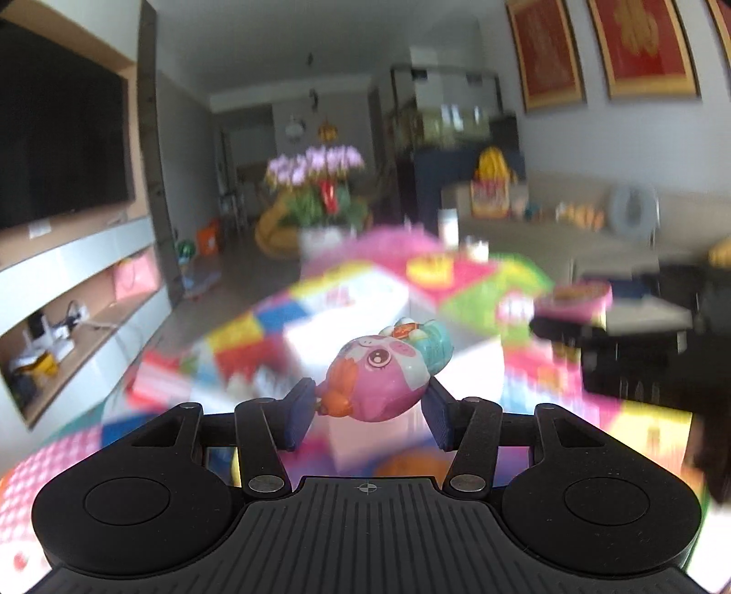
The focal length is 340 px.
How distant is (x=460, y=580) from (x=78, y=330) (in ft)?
6.763

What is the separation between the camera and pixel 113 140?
5.230ft

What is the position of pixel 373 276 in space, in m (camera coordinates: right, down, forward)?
(0.018, -0.052, 0.728)

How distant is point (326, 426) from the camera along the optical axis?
28.2 cm

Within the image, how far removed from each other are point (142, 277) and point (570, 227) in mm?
2606

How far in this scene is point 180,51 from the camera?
8.653 feet

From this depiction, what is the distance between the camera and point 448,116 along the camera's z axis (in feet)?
8.434

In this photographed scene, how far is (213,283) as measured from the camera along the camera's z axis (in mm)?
2763

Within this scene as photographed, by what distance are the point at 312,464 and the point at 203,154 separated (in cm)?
518.9

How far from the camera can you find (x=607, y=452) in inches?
2.37

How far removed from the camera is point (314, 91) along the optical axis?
4595 mm

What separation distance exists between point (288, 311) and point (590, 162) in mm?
2124

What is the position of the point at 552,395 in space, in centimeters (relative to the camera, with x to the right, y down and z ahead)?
(22.4, 11.3, 35.6)

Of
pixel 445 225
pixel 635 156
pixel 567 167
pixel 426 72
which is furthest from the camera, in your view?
pixel 426 72

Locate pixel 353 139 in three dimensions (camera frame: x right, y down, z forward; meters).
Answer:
(-0.203, -2.698, 5.261)

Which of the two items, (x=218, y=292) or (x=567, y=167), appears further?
(x=218, y=292)

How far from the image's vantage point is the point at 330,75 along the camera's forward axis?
15.312ft

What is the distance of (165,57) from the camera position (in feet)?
8.438

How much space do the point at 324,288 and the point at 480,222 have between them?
1516 millimetres

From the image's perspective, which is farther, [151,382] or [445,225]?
[445,225]

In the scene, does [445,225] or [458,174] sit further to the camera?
[458,174]

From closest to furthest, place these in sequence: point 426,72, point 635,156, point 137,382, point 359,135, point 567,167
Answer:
1. point 137,382
2. point 635,156
3. point 567,167
4. point 426,72
5. point 359,135

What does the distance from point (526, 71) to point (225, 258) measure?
139.44 inches
